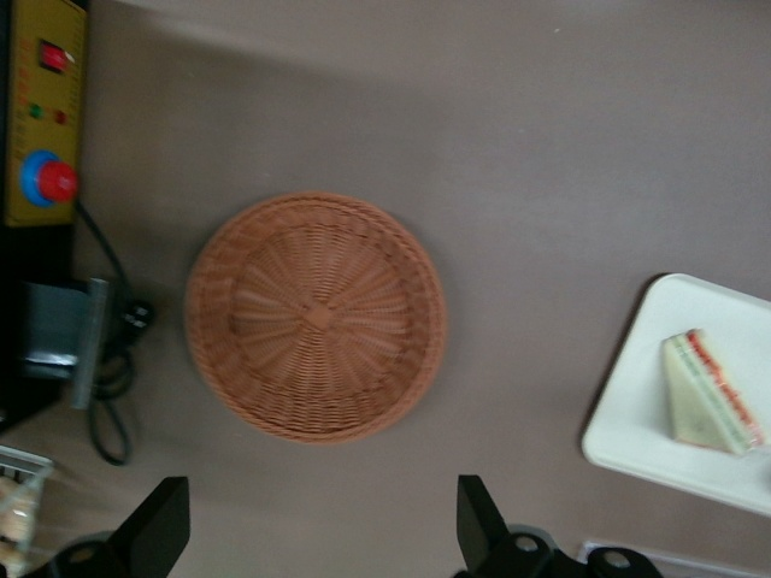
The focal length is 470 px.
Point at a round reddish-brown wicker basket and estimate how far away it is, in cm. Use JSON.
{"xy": [317, 316], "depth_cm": 56.0}
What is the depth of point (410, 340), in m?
0.557
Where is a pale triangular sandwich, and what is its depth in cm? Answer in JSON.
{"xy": [711, 414], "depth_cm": 53.4}
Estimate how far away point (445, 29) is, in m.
0.519
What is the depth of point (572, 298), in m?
0.574
